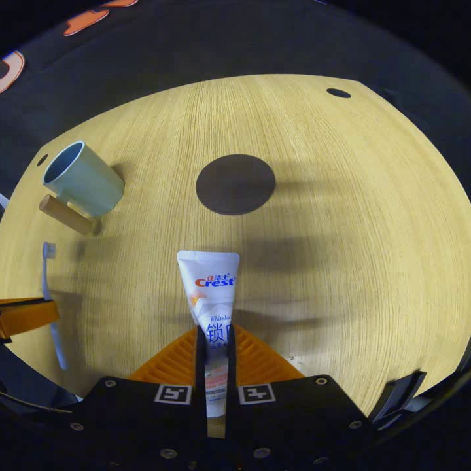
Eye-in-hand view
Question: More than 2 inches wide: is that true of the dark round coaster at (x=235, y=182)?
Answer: yep

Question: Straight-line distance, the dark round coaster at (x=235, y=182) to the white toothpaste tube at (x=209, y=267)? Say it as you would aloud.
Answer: four inches

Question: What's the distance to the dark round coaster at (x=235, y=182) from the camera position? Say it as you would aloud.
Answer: eight inches

